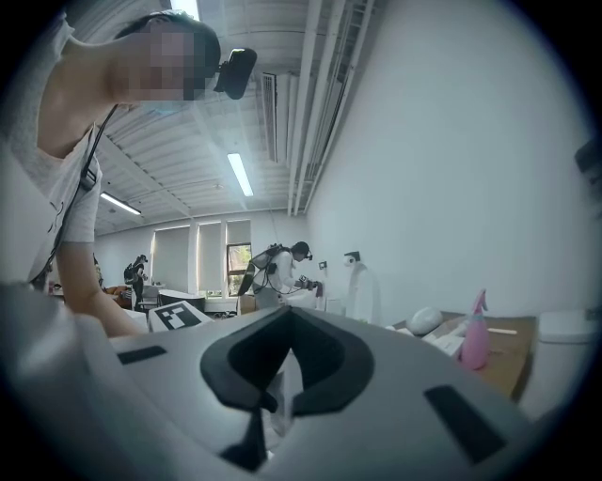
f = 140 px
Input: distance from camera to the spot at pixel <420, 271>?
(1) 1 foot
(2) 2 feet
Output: (2)
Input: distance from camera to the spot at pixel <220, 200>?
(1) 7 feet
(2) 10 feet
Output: (2)
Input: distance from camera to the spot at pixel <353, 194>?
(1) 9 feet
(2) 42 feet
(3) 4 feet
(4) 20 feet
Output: (3)
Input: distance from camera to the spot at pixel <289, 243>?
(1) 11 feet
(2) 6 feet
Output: (1)
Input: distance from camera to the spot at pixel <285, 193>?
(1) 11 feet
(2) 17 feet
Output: (1)
